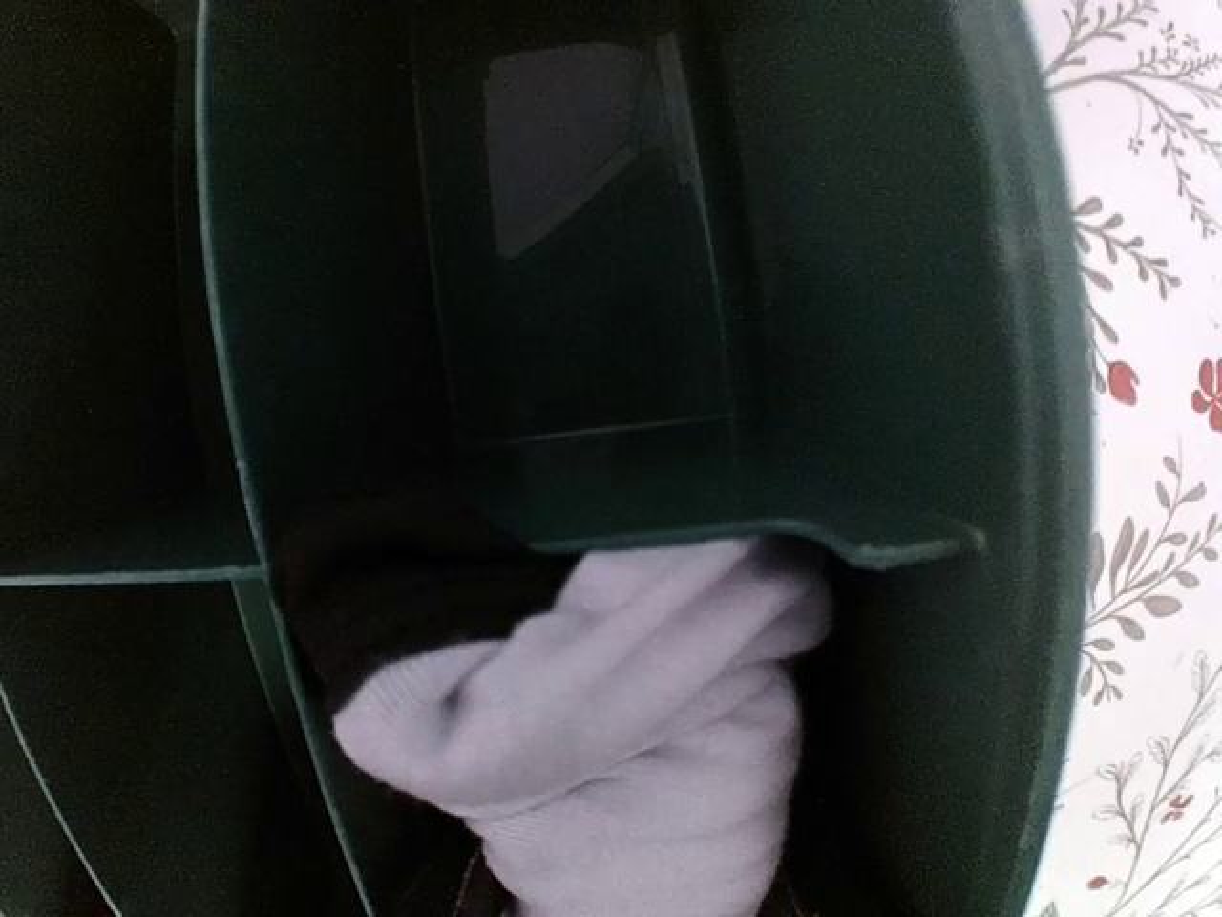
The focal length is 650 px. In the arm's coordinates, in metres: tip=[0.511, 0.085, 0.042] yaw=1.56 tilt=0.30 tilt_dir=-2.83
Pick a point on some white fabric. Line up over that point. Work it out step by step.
White fabric: at (613, 746)
Going straight down, the gripper lands at: (637, 687)
Gap right in the image ≈ 0.003 m
Gap up in the image ≈ 0.033 m, after correcting for the viewing angle (in raw pixels, the point is below the landing spot)
Image right, in the arm's axes = (cos(yaw), sin(yaw)) = (cos(1.56), sin(1.56)) = (0.011, 1.000)
Image up, in the arm's axes = (-sin(yaw), cos(yaw)) = (-1.000, 0.011)
Move = gap right * image right + gap up * image up = 0.003 * (0.011, 1.000) + 0.033 * (-1.000, 0.011) = (-0.033, 0.003) m
Goal = tip + move = (0.511, 0.085) + (-0.033, 0.003) = (0.478, 0.088) m
Distance to move = sqrt((-0.033)^2 + 0.003^2) = 0.033 m
Lined up to begin with (within 0.02 m)? 0.033 >= 0.02, so no
